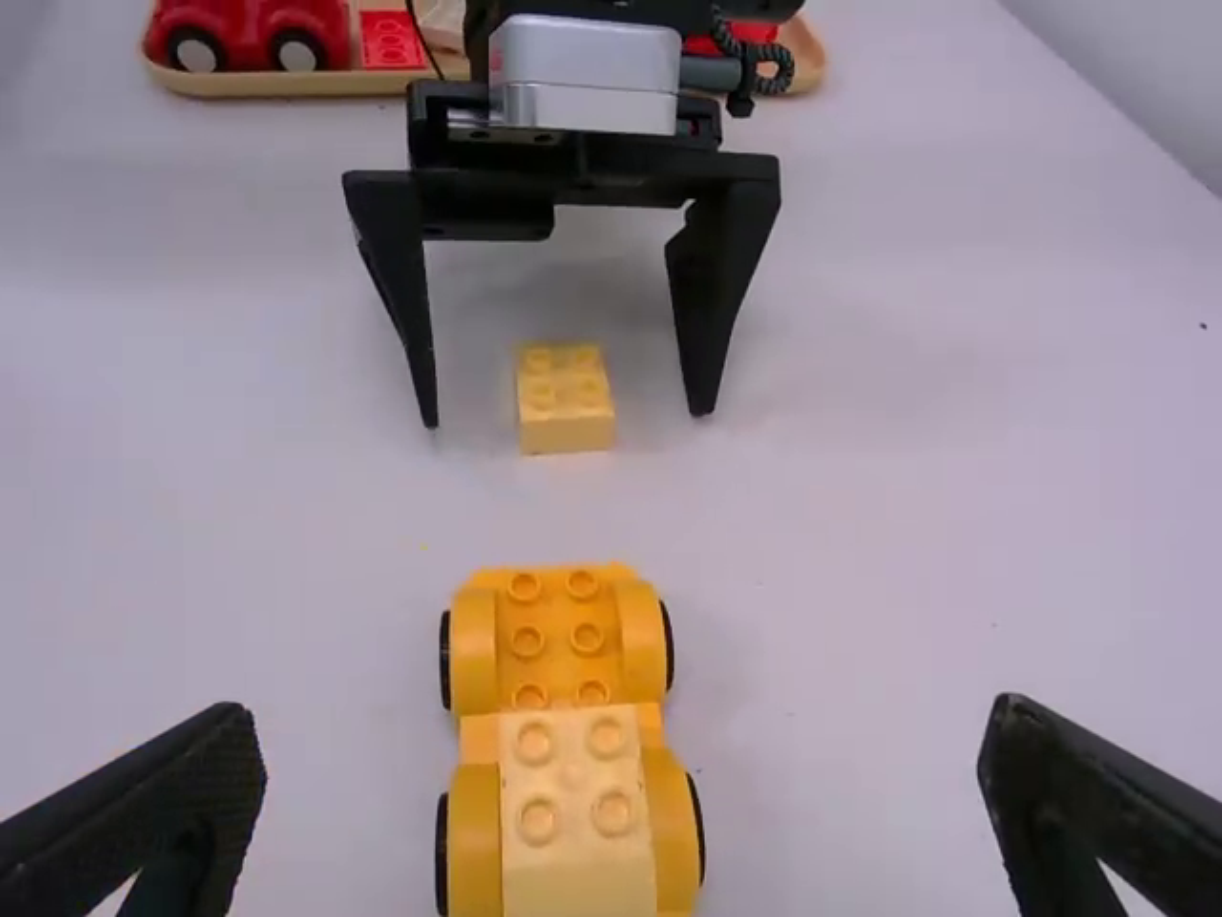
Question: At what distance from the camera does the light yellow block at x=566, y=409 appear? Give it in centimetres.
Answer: 25.3 centimetres

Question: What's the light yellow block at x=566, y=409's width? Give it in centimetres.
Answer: 3.2 centimetres

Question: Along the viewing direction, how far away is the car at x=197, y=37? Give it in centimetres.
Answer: 35.8 centimetres

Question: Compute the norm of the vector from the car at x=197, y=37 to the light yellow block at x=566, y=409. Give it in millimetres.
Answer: 285 millimetres

